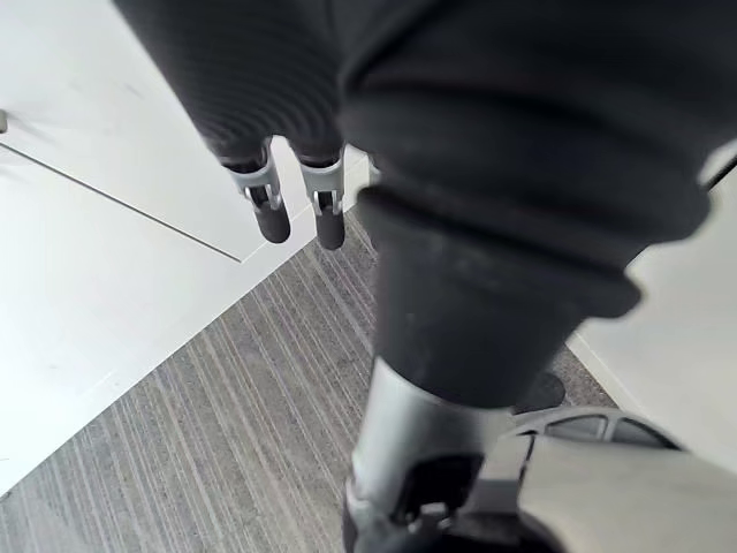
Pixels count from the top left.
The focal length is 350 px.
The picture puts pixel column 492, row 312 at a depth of 0.07 m.
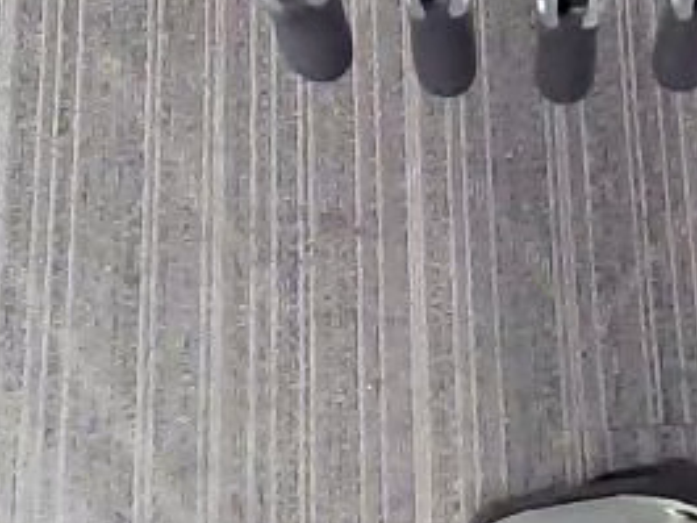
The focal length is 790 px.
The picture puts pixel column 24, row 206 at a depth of 0.68 m.
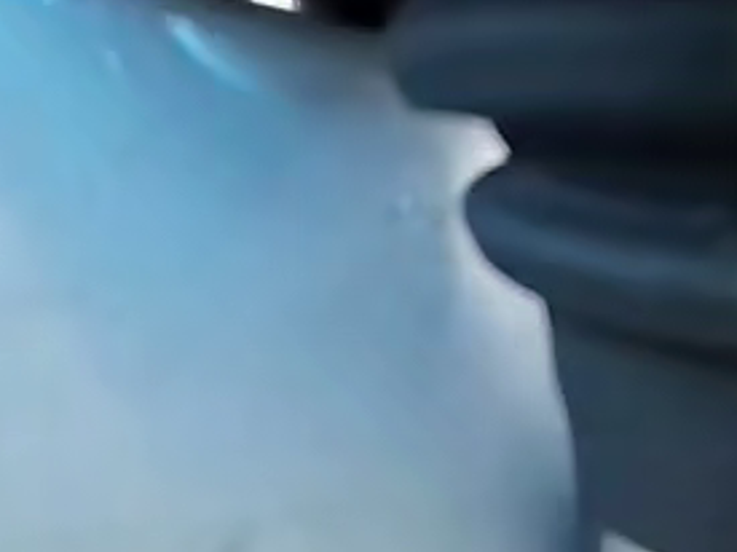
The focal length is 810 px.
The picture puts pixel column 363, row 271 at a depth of 0.06 m.
